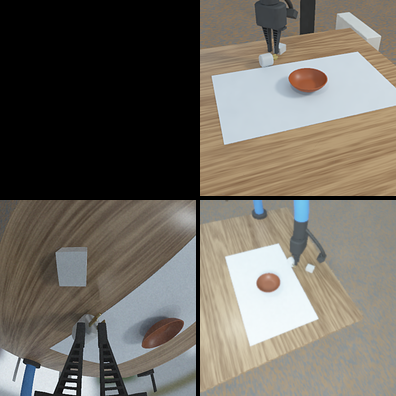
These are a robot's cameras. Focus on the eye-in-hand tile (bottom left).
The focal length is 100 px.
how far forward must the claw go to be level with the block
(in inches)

Approximately 0.4 inches.

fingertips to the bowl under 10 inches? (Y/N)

Y

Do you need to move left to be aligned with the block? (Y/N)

Y

